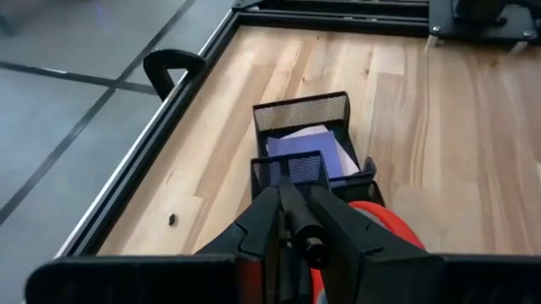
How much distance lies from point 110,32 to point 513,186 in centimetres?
268.8

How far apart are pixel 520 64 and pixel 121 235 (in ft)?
1.728

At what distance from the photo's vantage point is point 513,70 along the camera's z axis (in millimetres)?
348

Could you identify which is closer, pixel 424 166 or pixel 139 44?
pixel 424 166

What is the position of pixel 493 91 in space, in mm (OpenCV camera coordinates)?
(272, -77, 333)

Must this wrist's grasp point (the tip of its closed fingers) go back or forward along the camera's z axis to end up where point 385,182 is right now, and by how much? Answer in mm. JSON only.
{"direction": "forward", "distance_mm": 175}

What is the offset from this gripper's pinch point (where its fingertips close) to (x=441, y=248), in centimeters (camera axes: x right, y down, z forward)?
(14.1, 6.5, 13.2)

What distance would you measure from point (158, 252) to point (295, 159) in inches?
6.94

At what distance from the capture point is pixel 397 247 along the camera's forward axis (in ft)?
0.201

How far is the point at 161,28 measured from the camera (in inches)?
84.20

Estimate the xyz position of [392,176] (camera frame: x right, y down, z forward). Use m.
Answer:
(0.127, 0.024, 0.287)

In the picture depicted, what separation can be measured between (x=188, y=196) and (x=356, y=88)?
25.3 cm

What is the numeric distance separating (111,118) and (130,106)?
13.1 centimetres

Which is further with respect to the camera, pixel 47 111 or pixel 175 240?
pixel 47 111

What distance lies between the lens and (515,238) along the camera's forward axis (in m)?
0.239

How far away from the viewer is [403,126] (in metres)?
0.321

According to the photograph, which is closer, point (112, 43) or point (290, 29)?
point (290, 29)

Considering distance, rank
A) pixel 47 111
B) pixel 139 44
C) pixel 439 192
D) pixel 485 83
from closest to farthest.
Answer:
pixel 439 192 < pixel 485 83 < pixel 47 111 < pixel 139 44

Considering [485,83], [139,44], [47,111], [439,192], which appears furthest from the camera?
[139,44]

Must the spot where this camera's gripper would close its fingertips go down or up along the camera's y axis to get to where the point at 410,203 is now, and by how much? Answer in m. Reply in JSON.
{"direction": "down", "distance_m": 0.030}

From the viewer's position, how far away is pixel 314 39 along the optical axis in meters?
0.437

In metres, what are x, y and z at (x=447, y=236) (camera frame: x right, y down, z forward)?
(0.159, 0.075, 0.246)

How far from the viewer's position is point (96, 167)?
143.9 cm

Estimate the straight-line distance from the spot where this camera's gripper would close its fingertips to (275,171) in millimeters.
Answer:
94

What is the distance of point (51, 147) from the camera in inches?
61.80

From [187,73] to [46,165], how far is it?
157.9cm

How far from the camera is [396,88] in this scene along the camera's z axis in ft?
1.169
